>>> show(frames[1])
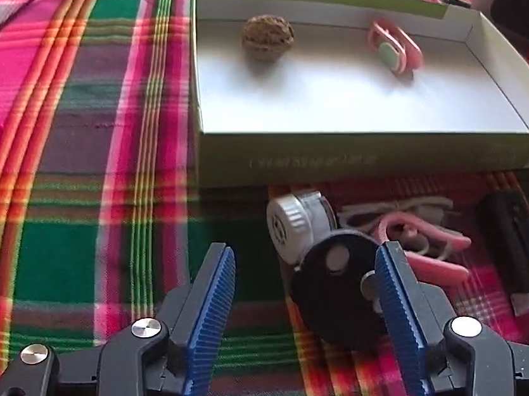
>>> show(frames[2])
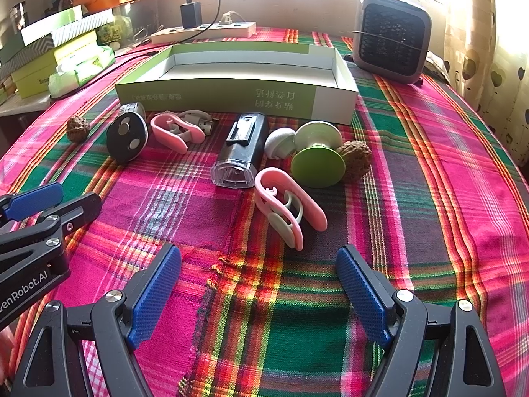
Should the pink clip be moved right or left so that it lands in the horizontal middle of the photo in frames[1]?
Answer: Left
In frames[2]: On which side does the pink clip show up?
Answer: Left
